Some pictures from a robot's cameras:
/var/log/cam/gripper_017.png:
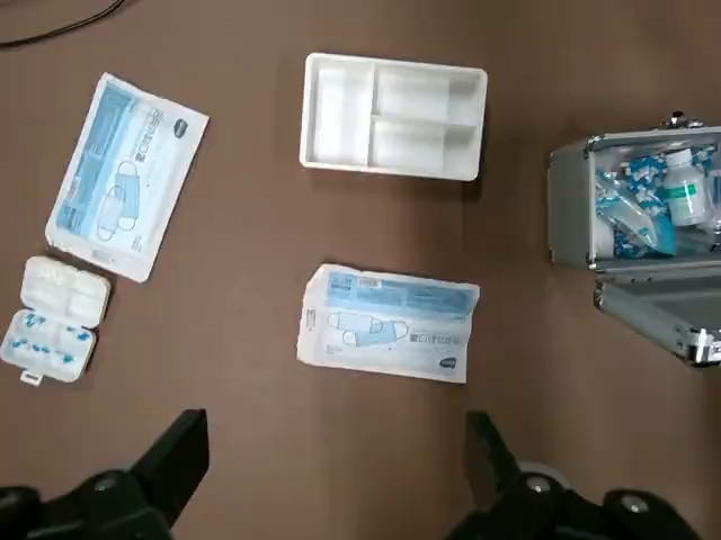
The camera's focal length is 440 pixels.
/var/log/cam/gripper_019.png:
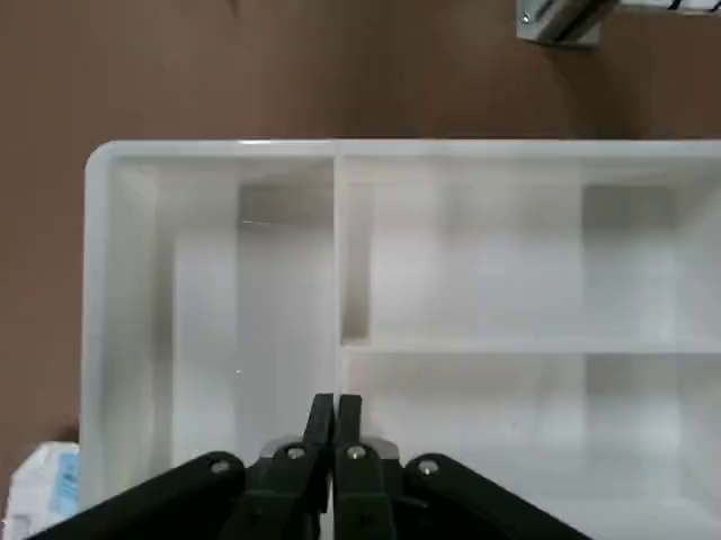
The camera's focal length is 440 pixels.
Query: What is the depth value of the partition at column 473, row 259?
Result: around 19.1 centimetres
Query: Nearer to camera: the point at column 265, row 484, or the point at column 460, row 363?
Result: the point at column 265, row 484
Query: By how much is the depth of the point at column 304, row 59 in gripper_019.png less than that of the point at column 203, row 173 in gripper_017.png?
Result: 21.4 centimetres
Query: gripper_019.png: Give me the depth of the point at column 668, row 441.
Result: around 17.3 centimetres
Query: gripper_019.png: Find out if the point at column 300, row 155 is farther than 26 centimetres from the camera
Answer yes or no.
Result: no
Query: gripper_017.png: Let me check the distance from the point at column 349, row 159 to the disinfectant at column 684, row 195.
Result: around 42.9 centimetres
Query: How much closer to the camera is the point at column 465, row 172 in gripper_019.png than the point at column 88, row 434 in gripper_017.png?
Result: 45.0 centimetres
